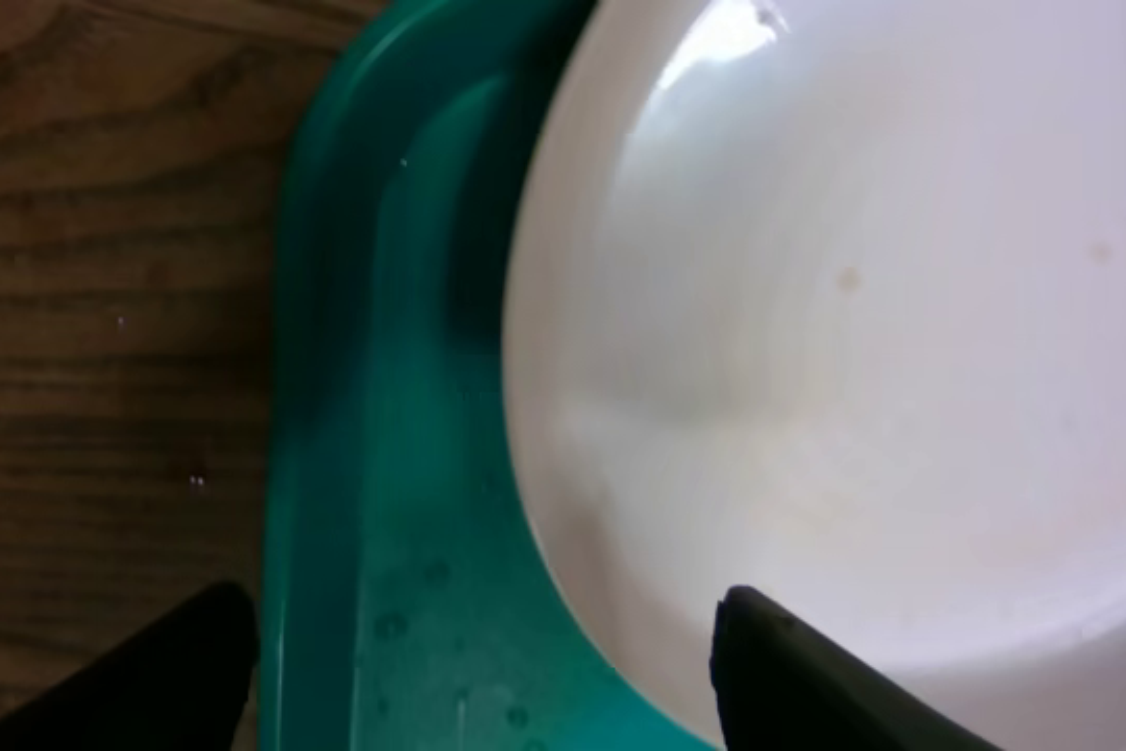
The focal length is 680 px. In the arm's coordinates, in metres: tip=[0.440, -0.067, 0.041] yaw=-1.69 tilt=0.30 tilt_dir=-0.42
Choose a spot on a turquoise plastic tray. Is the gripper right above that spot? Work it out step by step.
Turquoise plastic tray: pixel (428, 653)
Spot straight below the gripper: (459, 503)
Offset right in the picture ≈ -0.007 m
Offset up in the picture ≈ -0.035 m
Picture right, in the arm's axes = (cos(yaw), sin(yaw)) = (cos(-1.69), sin(-1.69)) = (-0.119, -0.993)
Picture up, in the arm's axes = (-sin(yaw), cos(yaw)) = (0.993, -0.119)
Move = offset right × picture right + offset up × picture up = -0.007 × (-0.119, -0.993) + (-0.035) × (0.993, -0.119) = (-0.034, 0.011) m
Goal = tip + move = (0.440, -0.067) + (-0.034, 0.011) = (0.406, -0.056) m
Length of the move = √((-0.034)² + 0.011²) = 0.036 m
Lined up (within 0.02 m)? 0.036 ≥ 0.02, so no
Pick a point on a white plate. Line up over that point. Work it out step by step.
White plate: pixel (826, 305)
Spot straight below the gripper: (459, 503)
Offset right in the picture ≈ 0.069 m
Offset up in the picture ≈ 0.041 m
Picture right, in the arm's axes = (cos(yaw), sin(yaw)) = (cos(-1.69), sin(-1.69)) = (-0.119, -0.993)
Picture up, in the arm's axes = (-sin(yaw), cos(yaw)) = (0.993, -0.119)
Move = offset right × picture right + offset up × picture up = 0.069 × (-0.119, -0.993) + 0.041 × (0.993, -0.119) = (0.033, -0.073) m
Goal = tip + move = (0.440, -0.067) + (0.033, -0.073) = (0.473, -0.140) m
Length of the move = √(0.033² + (-0.073)²) = 0.080 m
Lined up already (within 0.02 m)? 0.080 ≥ 0.02, so no
